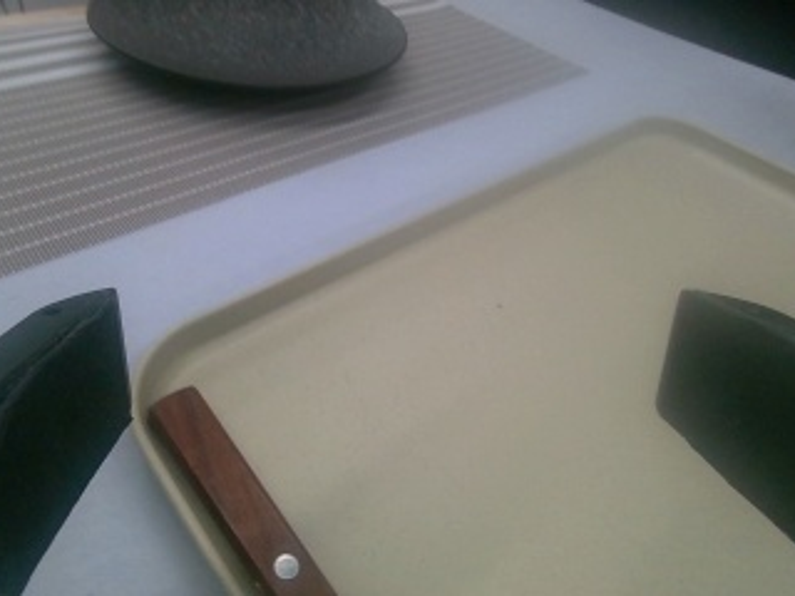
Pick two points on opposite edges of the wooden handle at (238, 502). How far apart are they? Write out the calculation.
True size ≈ 1.5 cm
Edge pixels: (216, 518), (263, 486)
Apparent size = √((263 − 216)² + (518 − 486)²) = 57 px
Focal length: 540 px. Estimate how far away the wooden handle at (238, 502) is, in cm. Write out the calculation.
Distance = focal length × true size / apparent size = 540 × 1.5 / 57 = 14.2 cm
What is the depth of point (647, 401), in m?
0.20
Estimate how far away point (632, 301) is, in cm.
23.5
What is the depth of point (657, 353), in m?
0.21
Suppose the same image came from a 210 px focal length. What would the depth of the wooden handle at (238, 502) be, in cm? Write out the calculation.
Distance = focal length × true size / apparent size = 210 × 1.5 / 57 = 5.5 cm
